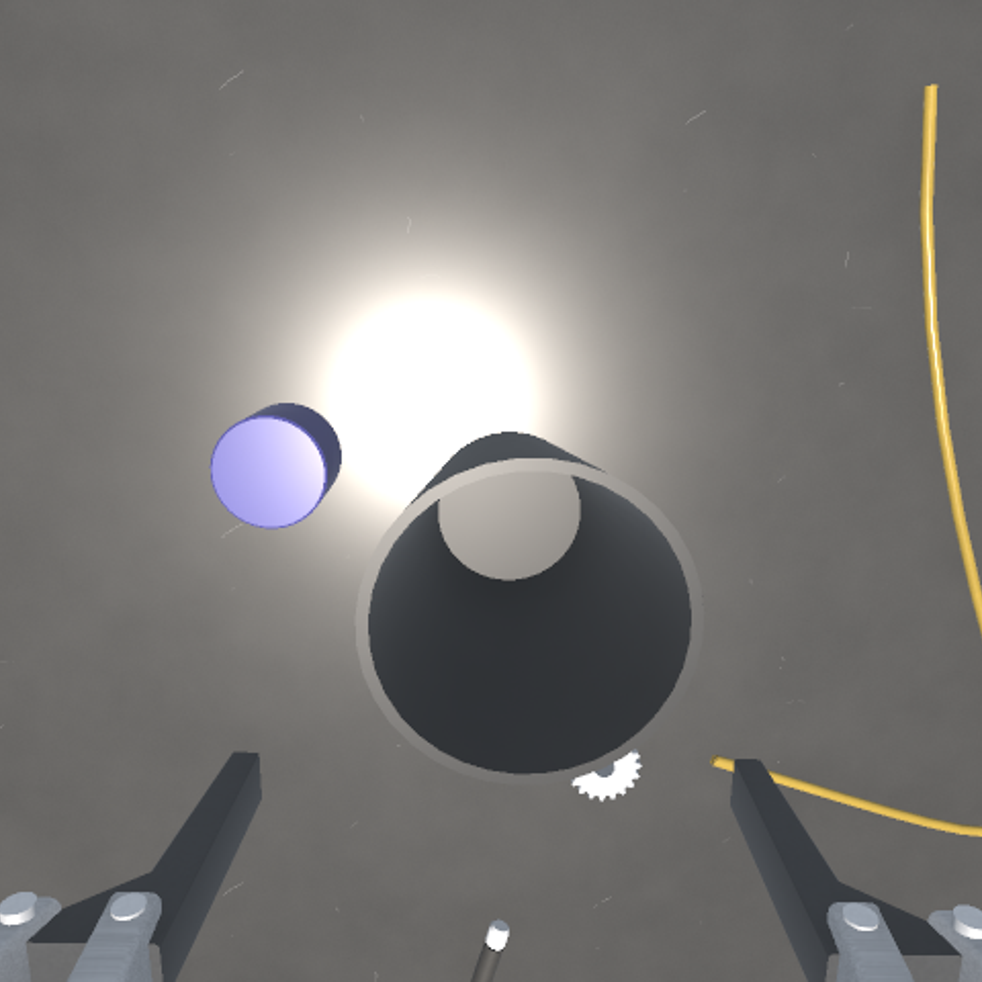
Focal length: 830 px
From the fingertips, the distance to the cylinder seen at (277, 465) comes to 5.6 in.
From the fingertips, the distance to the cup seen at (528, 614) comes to 4.9 in.
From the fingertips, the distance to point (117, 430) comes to 8.0 in.
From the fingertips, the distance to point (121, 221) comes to 8.8 in.
